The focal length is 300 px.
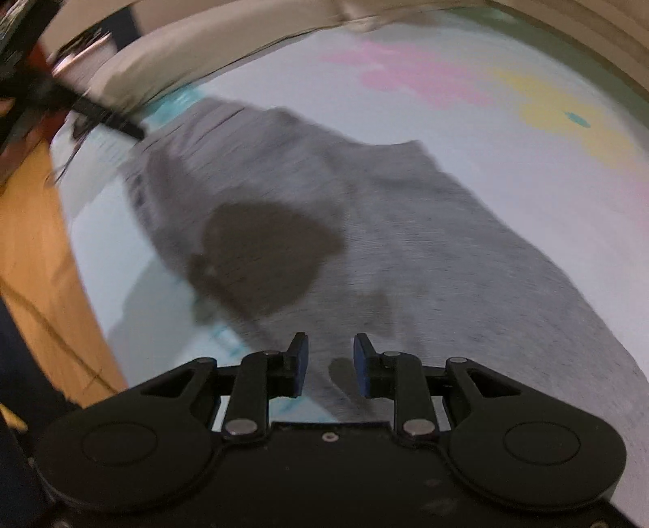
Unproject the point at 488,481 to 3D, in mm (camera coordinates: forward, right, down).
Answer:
(38, 27, 36)

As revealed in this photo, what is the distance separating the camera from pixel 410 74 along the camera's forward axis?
0.424 meters

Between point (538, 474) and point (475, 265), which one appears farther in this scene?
point (475, 265)

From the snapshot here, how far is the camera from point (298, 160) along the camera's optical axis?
12.01 inches

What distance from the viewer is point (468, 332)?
22.0 cm

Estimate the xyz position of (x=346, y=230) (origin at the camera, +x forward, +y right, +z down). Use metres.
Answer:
(0.265, 0.013, -0.038)

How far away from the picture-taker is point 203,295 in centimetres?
24.5

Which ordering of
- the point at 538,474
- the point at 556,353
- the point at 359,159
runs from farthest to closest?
the point at 359,159 > the point at 556,353 > the point at 538,474

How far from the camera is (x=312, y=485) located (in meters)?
0.042

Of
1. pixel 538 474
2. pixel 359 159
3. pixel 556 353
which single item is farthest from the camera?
pixel 359 159

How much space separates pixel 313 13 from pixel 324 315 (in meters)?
0.652

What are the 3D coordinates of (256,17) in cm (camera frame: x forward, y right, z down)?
(41.2, -14.2, -49.1)

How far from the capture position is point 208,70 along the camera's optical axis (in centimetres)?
43.0

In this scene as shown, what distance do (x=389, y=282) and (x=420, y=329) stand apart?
0.150ft

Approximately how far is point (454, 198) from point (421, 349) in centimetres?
16.3

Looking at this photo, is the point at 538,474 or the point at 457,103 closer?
the point at 538,474

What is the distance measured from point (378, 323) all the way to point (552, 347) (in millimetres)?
160

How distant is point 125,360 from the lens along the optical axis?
0.732 ft

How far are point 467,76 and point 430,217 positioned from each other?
381 mm

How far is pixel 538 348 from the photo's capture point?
208mm

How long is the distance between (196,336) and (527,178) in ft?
1.327

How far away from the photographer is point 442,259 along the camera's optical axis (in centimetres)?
25.2

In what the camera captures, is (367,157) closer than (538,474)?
No
